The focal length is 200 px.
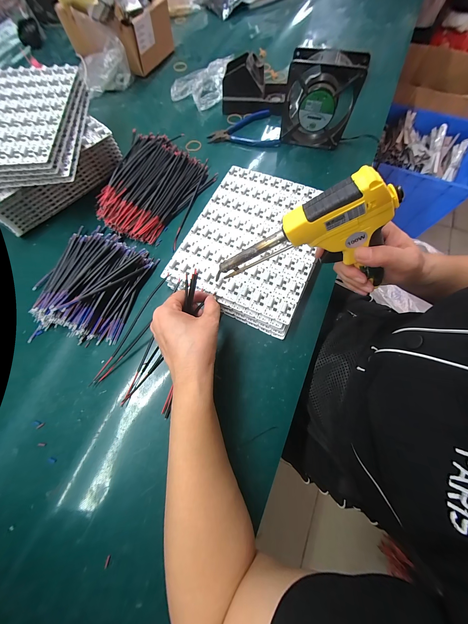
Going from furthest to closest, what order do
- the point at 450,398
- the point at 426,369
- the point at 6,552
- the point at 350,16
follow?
the point at 350,16
the point at 6,552
the point at 426,369
the point at 450,398

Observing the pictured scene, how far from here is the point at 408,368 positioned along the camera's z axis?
0.179 metres

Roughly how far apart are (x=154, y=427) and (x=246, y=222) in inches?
12.78

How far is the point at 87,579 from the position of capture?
8.45 inches

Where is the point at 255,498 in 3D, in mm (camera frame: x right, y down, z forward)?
(24, 215, 231)

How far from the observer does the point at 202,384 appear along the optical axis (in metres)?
0.194

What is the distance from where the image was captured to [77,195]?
1.297 feet

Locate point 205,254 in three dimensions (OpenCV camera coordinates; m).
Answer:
(-0.042, -0.088, 0.305)

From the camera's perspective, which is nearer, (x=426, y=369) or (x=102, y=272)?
(x=426, y=369)

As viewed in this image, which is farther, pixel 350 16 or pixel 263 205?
pixel 350 16

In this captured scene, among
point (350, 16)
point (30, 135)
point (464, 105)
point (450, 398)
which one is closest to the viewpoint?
point (450, 398)

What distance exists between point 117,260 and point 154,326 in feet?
0.552

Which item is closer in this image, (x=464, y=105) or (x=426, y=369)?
(x=426, y=369)

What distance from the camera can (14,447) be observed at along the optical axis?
256 millimetres

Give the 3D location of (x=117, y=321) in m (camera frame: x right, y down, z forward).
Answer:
(-0.177, 0.014, 0.307)

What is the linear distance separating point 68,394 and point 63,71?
54.4 centimetres

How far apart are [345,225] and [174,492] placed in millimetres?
276

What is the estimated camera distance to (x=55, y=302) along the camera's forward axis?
0.934 ft

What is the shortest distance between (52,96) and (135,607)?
696 millimetres

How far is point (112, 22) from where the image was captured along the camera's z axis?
446 mm

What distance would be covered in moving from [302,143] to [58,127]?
1.434 ft

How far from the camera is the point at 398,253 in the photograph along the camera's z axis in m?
0.195

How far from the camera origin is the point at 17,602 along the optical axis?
21.0 centimetres
